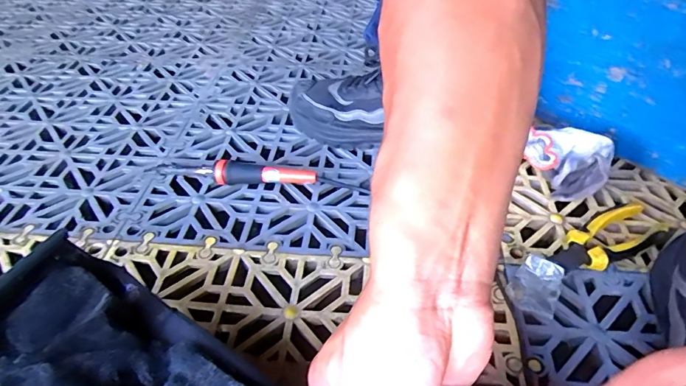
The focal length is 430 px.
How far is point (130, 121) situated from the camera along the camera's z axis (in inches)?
23.90

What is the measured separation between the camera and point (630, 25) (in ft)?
1.471

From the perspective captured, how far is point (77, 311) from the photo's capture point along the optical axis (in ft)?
1.017

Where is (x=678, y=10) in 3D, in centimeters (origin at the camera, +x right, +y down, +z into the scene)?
(32.1, -17.5, 40.9)

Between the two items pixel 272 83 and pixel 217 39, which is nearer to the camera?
pixel 272 83

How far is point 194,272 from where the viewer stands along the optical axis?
423 mm

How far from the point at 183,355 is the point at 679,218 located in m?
0.506

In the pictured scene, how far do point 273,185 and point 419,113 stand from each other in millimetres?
308

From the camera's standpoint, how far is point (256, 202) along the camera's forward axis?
1.610 feet

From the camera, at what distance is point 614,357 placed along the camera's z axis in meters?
0.354

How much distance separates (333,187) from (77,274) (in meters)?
0.272

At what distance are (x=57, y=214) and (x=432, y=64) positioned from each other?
0.454 metres

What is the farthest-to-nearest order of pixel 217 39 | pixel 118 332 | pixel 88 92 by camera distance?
pixel 217 39
pixel 88 92
pixel 118 332

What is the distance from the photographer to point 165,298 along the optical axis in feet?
1.313

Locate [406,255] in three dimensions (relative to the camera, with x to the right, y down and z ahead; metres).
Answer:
(0.030, 0.030, 0.201)

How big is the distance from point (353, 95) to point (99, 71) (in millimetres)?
473

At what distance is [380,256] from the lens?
0.208m

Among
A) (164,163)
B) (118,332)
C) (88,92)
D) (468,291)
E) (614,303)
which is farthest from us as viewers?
(88,92)

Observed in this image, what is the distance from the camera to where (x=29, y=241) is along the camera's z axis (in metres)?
0.449

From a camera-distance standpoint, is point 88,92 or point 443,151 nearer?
point 443,151

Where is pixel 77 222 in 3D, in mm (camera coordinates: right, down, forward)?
(-290, 32, 468)

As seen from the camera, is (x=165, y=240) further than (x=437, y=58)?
Yes

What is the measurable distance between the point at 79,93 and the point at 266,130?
318 mm
